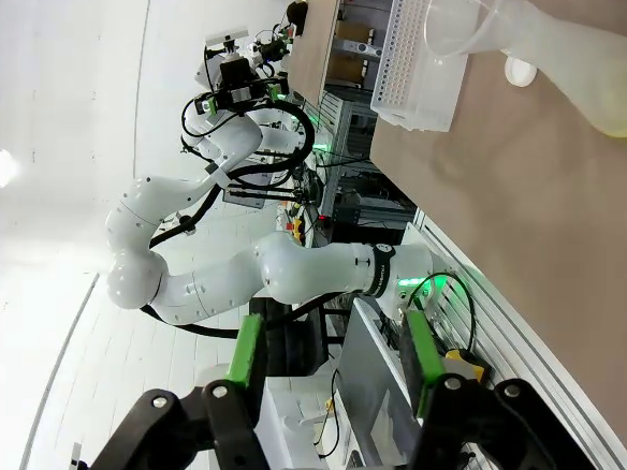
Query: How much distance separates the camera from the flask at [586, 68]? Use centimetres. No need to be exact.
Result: Approximately 23 centimetres.
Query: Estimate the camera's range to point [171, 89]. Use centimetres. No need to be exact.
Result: Approximately 353 centimetres.
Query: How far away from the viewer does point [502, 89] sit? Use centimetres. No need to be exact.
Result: Approximately 48 centimetres.
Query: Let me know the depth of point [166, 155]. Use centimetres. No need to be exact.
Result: Approximately 385 centimetres.
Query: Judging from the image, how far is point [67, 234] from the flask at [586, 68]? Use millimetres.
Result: Approximately 4425 millimetres.
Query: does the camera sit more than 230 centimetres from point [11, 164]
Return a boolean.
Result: True
